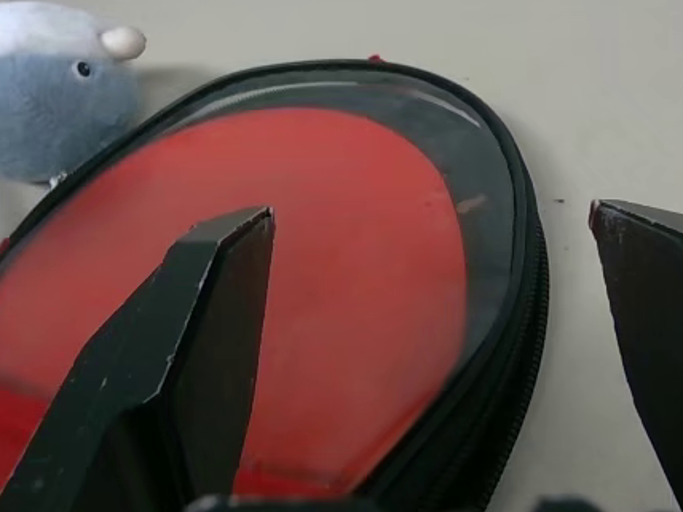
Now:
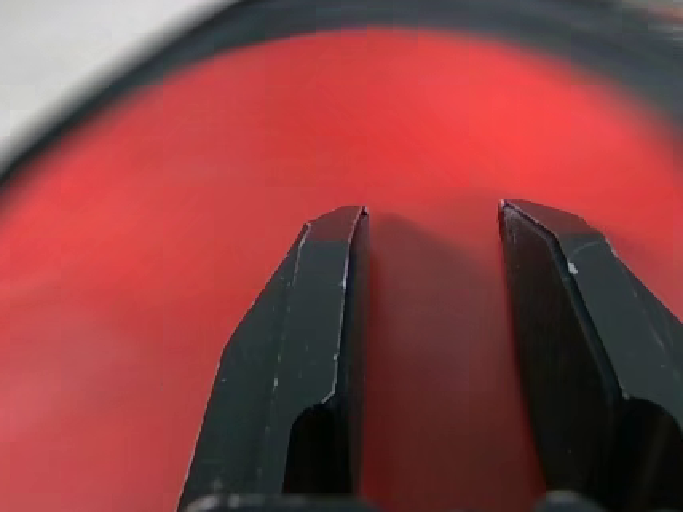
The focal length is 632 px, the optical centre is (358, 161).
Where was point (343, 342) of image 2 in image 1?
on the gripper
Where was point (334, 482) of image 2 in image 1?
on the gripper
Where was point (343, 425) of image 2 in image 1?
on the gripper
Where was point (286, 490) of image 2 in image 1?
on the gripper
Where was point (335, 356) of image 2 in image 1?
on the gripper
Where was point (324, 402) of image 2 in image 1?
on the gripper
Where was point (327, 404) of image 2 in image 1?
on the gripper
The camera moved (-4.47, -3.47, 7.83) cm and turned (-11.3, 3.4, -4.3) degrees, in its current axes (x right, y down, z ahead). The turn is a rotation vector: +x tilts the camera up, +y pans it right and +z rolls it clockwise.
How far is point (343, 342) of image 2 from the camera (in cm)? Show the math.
In image 1: it moves with the camera, so can't triangulate
Estimated depth ≈ 6.6 cm
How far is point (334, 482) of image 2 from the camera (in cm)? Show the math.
In image 1: it moves with the camera, so can't triangulate
Estimated depth ≈ 6.4 cm
